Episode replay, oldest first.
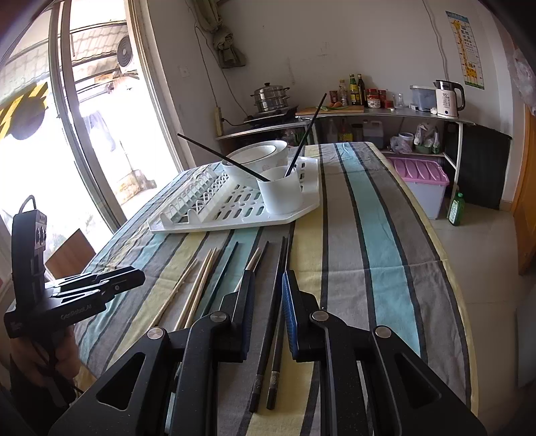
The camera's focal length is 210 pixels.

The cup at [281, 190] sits 31.4 cm from the camera.
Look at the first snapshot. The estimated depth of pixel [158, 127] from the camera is 119.3 cm.
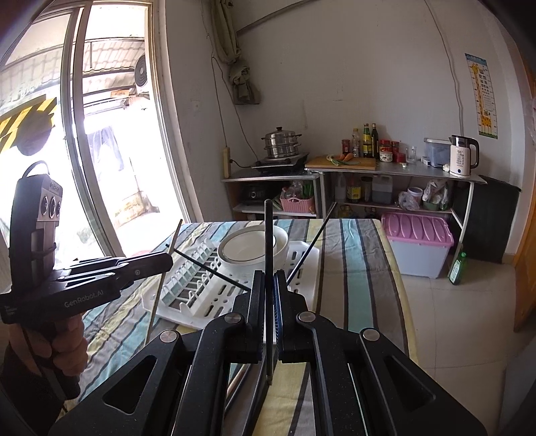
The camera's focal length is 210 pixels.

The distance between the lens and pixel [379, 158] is 128.5 cm.
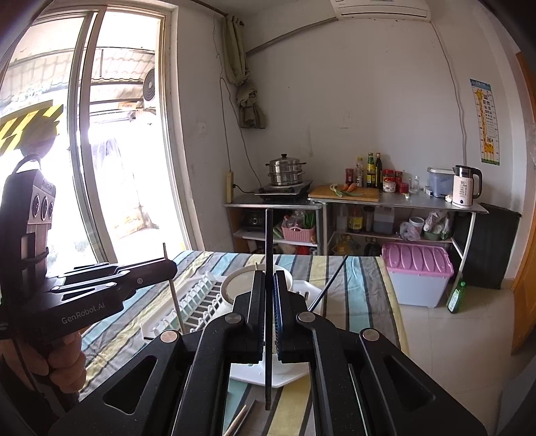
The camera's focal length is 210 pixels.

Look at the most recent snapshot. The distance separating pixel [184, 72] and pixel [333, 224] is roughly 151.9 cm.
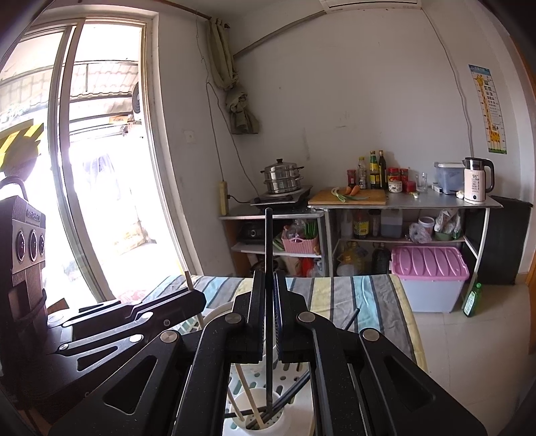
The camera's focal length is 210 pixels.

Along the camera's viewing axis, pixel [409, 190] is 107.9 cm out.
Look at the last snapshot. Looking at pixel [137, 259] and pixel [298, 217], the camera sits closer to pixel [298, 217].
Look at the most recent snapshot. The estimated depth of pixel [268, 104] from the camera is 145.9 cm.
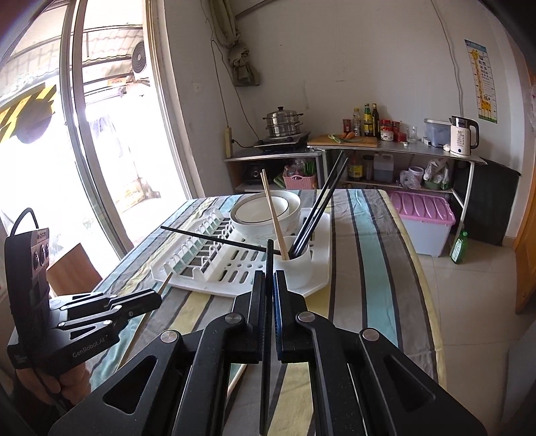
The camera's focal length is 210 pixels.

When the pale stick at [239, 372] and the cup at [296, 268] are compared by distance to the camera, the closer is the pale stick.
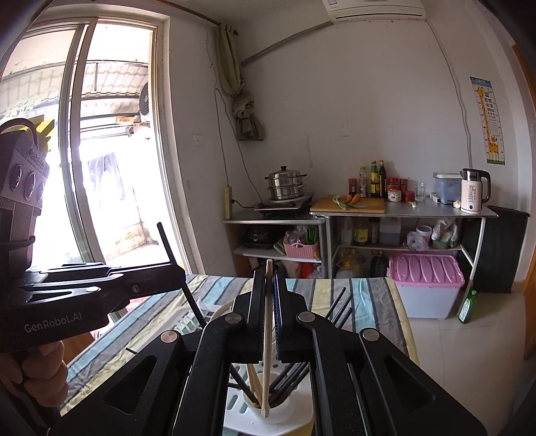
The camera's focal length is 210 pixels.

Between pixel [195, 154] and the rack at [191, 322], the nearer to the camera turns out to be the rack at [191, 322].
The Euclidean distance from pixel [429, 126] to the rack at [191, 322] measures 170.9 cm.
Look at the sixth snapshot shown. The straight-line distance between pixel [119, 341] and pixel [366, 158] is 165.1 cm.
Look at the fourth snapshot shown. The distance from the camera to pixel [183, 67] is 102.4 cm.
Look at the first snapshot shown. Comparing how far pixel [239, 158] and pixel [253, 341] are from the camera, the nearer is pixel [253, 341].
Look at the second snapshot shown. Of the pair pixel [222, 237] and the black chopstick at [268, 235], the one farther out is pixel [222, 237].
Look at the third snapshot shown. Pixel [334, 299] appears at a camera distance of 44.7 cm.
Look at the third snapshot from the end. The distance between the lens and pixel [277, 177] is 131.2 cm.
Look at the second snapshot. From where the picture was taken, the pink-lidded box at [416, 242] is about 100.6 cm away.
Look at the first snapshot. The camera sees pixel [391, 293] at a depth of 18.7 cm.
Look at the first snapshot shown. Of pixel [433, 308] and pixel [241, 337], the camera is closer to pixel [241, 337].
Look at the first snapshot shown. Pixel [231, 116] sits 155.8 cm from the camera.
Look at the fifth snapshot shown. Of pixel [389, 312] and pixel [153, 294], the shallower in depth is pixel [153, 294].
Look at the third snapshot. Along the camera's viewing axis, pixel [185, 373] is 5.9 cm out.
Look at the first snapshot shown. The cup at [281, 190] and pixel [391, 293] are 21.3 cm apart.
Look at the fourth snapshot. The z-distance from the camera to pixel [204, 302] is 14.2 cm.
